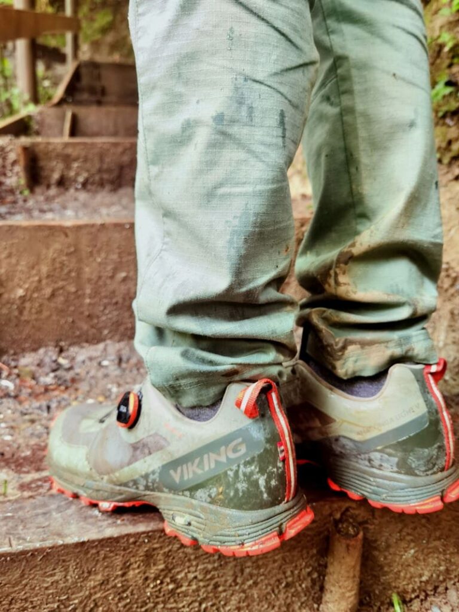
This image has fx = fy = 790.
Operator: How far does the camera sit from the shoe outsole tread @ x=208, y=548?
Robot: 81.4 cm
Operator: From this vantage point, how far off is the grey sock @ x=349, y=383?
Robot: 89.6 cm
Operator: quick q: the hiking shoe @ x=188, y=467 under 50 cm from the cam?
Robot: no
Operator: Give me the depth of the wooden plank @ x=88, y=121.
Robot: 246.5 cm
